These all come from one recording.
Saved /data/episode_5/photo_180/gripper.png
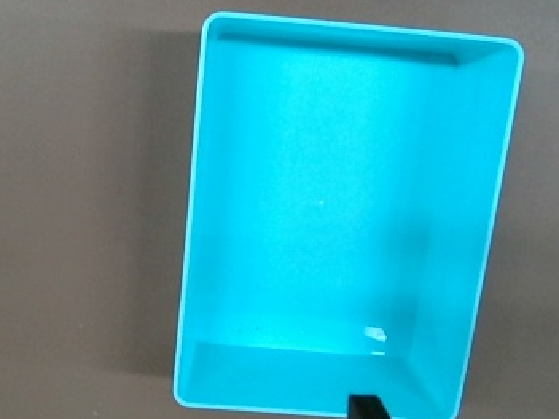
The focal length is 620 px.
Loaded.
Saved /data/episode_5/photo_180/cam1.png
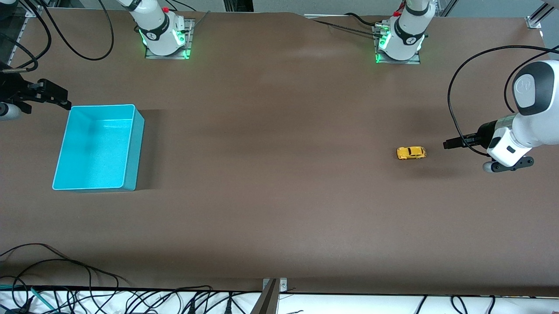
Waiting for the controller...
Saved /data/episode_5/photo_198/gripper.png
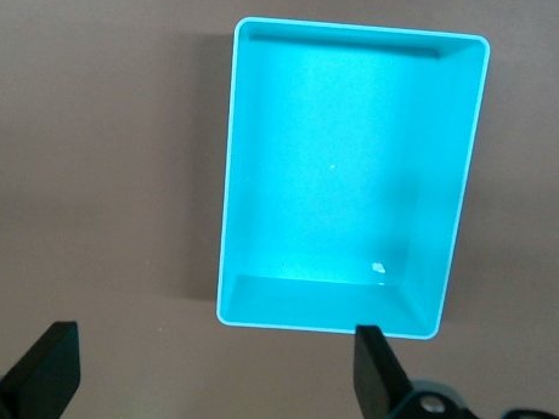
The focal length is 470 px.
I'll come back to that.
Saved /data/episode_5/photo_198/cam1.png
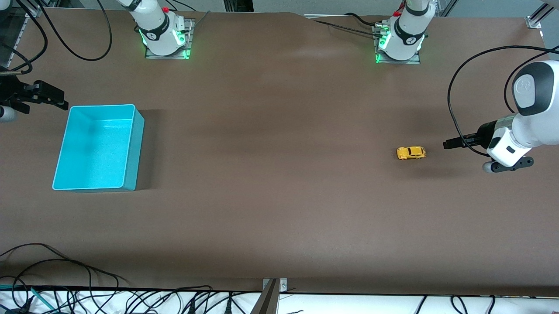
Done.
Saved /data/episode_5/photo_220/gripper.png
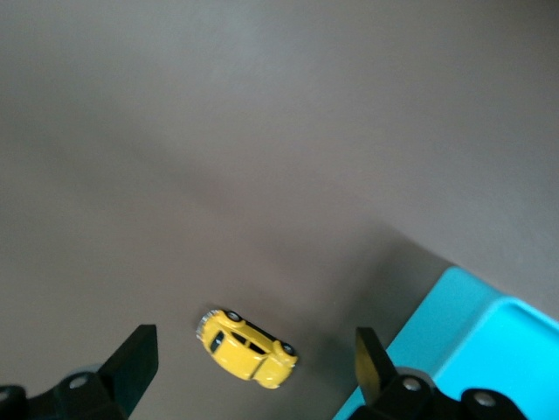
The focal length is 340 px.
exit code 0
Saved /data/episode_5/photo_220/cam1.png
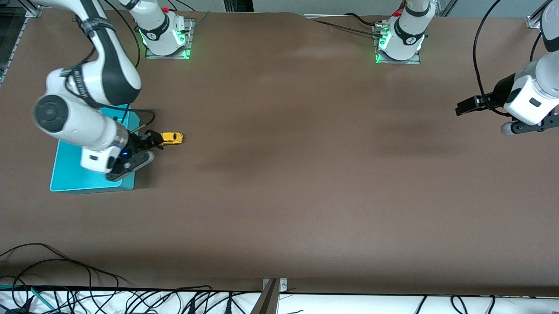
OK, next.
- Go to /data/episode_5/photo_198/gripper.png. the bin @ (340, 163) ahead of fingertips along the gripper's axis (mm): 408
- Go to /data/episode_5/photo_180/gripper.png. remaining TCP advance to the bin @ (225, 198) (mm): 420
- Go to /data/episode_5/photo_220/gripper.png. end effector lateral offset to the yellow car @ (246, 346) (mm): 23 to the left
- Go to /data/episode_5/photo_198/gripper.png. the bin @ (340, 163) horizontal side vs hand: right
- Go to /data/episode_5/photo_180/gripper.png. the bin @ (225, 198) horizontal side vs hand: right
